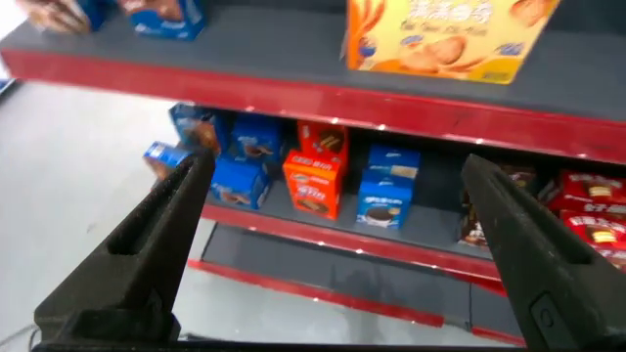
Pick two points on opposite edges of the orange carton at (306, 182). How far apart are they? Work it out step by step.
Actual size ≈ 10.9 cm
Edges: (286, 177), (340, 191)
Size in the image = sqrt((340 - 286)^2 + (191 - 177)^2) = 56 px
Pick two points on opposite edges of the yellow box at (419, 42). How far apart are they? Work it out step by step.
Actual size ≈ 17.0 cm
Edges: (348, 42), (534, 42)
Size in the image = 534 - 348 = 186 px
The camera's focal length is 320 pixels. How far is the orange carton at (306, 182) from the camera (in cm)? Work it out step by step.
Depth = focal length * actual size / size in the image = 320 * 10.9 / 56 = 62.3 cm
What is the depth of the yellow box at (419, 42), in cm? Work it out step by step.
Depth = focal length * actual size / size in the image = 320 * 17.0 / 186 = 29.2 cm
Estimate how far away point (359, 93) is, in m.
0.341
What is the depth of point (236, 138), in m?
0.777
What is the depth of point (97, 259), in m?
0.078
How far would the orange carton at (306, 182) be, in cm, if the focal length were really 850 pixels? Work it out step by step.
Depth = focal length * actual size / size in the image = 850 * 10.9 / 56 = 165.4 cm
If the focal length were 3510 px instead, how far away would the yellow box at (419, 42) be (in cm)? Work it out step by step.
Depth = focal length * actual size / size in the image = 3510 * 17.0 / 186 = 320.8 cm
